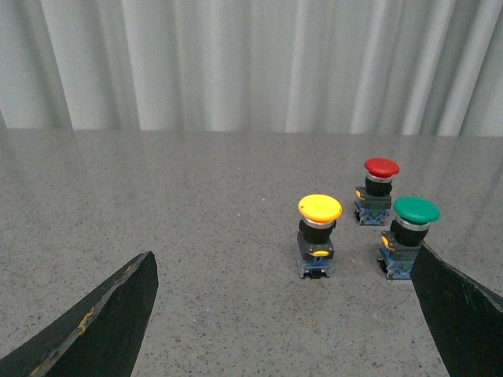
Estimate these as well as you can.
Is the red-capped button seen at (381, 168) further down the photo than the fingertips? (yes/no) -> no
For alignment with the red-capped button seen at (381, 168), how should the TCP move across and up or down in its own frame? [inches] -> 5.4 in right, 3.2 in down
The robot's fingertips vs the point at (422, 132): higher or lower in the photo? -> lower
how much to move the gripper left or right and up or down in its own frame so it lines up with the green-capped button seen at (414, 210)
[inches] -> 5.4 in right, 3.2 in down
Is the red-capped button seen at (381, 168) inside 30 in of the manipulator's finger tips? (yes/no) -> yes
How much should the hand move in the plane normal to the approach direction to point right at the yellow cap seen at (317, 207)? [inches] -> 1.9 in right, 3.2 in down
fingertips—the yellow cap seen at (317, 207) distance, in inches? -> 7.2 in
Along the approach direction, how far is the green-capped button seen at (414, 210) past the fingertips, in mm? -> 155 mm
